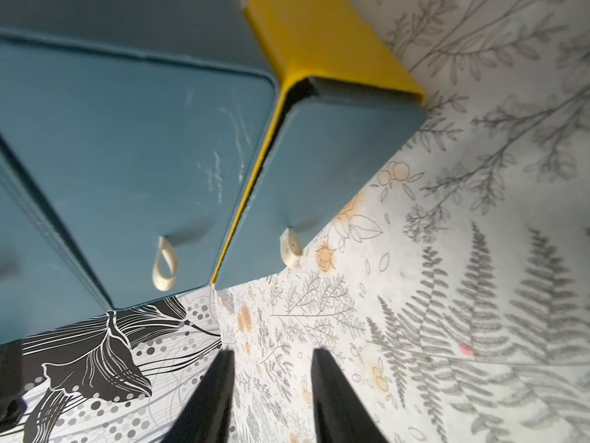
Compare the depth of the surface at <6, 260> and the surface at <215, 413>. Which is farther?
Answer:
surface at <6, 260>
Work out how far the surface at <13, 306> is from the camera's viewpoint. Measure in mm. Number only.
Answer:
113
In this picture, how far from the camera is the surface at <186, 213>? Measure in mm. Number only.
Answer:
111
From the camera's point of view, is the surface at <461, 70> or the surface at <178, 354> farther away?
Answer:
surface at <178, 354>
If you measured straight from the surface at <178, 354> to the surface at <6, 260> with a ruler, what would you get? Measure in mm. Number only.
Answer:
587
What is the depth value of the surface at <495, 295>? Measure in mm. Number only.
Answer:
109
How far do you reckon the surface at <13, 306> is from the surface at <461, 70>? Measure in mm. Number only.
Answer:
233
